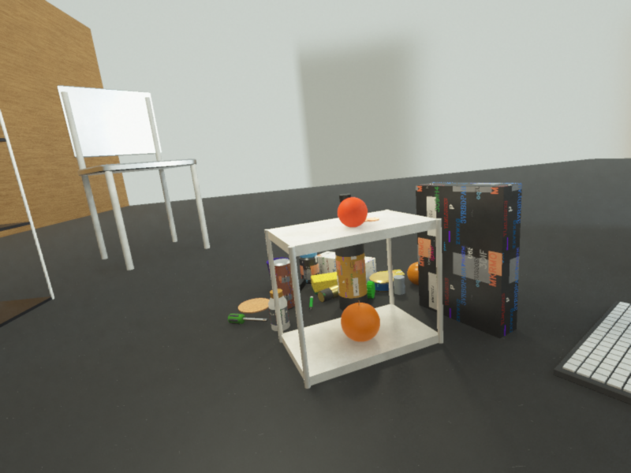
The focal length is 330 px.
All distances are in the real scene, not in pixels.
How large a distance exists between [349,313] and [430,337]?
174 millimetres

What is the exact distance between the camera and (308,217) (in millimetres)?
2423

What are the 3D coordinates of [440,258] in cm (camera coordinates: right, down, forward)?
(24.2, 4.3, 64.7)

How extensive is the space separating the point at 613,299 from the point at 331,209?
6.632 ft

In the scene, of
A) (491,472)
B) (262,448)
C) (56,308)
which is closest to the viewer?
(491,472)

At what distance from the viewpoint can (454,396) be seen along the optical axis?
1.764 ft

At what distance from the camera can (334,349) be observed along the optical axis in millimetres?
671

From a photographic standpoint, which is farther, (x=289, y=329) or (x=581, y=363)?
(x=289, y=329)

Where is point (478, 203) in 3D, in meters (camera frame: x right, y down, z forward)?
(0.324, -0.065, 0.666)

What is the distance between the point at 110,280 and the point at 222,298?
62.2 centimetres

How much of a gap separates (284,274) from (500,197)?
534 mm

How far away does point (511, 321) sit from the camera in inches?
27.35

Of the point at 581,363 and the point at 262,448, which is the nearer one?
the point at 262,448

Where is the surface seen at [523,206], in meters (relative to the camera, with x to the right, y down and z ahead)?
(1.266, -0.185, 2.037)

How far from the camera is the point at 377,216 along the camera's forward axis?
0.728 m

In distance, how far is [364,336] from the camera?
65.9 centimetres

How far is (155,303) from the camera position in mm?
1056

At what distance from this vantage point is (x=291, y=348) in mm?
692

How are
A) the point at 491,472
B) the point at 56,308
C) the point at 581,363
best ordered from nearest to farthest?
1. the point at 491,472
2. the point at 581,363
3. the point at 56,308

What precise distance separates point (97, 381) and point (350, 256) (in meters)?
0.600

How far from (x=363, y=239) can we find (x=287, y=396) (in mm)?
301

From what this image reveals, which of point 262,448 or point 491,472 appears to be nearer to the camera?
point 491,472

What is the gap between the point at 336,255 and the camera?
0.852 meters
